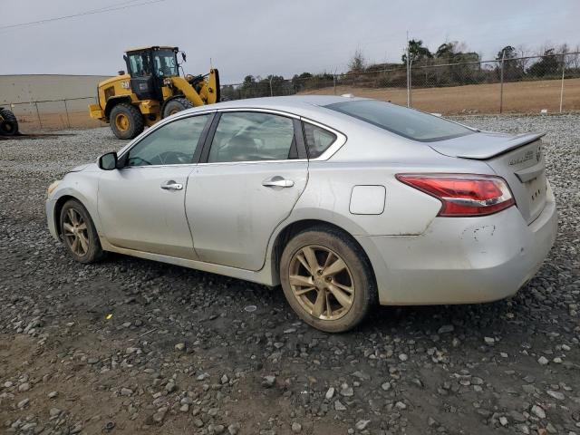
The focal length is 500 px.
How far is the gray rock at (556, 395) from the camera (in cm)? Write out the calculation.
Opposite edges: (546, 391), (564, 398)
Actual size ≈ 10.1 cm
Size in the image = √((564 − 546)² + (398 − 391)²) = 19 px
Distance from the camera = focal length × actual size ÷ size in the image = 500 × 10.1 ÷ 19 = 265.8 cm
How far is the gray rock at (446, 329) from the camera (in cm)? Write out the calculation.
Opposite edges: (437, 330), (454, 328)
Actual size ≈ 11.2 cm
Size in the image = √((454 − 437)² + (330 − 328)²) = 17 px
Distance from the camera = focal length × actual size ÷ size in the image = 500 × 11.2 ÷ 17 = 329.4 cm
